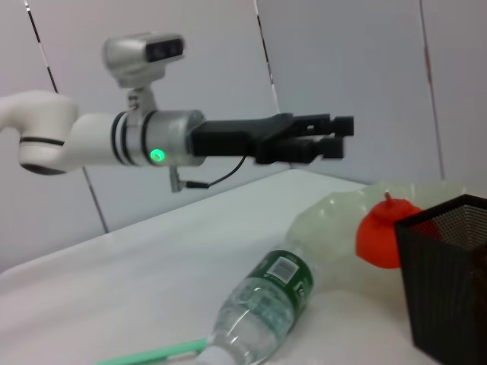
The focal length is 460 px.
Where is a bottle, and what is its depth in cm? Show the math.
Location: (257, 315)
Opposite edges: (232, 293), (290, 329)
Span in pixels = √((290 - 232)² + (329 - 293)²) = 68 px
Actual span ≈ 6.0 cm
Distance = focal length × actual span / span in pixels = 460 × 6.0 / 68 = 40.6 cm
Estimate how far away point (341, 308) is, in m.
0.45
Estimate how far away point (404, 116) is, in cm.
65.2
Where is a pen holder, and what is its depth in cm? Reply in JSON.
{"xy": [435, 247], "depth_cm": 30.8}
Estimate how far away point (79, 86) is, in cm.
81.0
